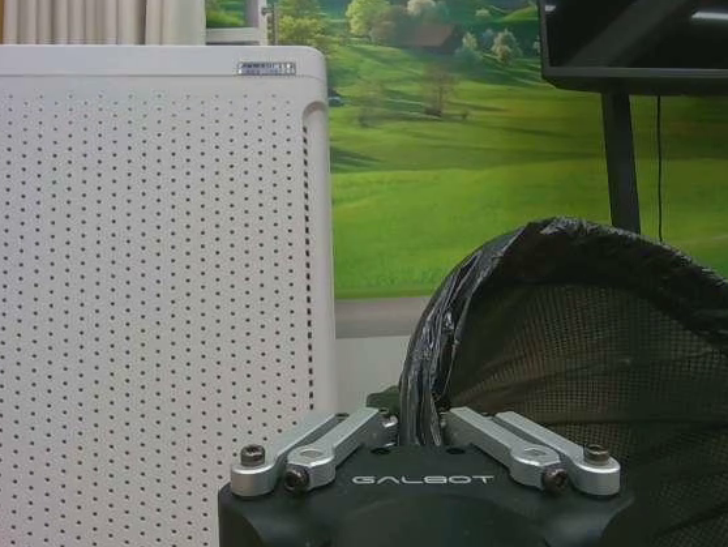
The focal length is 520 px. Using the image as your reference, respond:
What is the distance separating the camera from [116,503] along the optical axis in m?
0.570

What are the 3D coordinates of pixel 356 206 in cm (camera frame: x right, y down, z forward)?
(-1.6, -14.9, 116.0)

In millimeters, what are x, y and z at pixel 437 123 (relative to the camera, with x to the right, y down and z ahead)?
(171, -347, 1188)

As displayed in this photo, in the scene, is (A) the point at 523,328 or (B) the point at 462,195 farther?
(B) the point at 462,195

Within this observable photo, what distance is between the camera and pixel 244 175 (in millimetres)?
620

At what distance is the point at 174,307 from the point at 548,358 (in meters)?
0.451

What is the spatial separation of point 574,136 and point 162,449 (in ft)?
3.557

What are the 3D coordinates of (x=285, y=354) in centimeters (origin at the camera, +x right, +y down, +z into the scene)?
(-9.1, 9.4, 59.7)

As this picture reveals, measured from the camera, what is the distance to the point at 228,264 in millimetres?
606

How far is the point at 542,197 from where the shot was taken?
3.858ft

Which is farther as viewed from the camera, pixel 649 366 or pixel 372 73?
pixel 372 73

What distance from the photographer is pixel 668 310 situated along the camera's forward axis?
273 mm

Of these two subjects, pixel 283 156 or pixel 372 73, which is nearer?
pixel 283 156

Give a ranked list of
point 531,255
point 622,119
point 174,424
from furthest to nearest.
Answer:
point 622,119
point 174,424
point 531,255

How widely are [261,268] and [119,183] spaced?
0.639ft

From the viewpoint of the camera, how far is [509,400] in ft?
0.913

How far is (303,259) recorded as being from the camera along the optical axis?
61.3cm

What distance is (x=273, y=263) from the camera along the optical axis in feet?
1.998

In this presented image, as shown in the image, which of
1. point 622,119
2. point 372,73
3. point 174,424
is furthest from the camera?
point 372,73

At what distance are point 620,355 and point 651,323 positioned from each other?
0.081 ft

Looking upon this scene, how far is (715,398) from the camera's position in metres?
0.264

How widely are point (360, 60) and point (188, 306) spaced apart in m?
0.826

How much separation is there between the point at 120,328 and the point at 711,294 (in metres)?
0.569
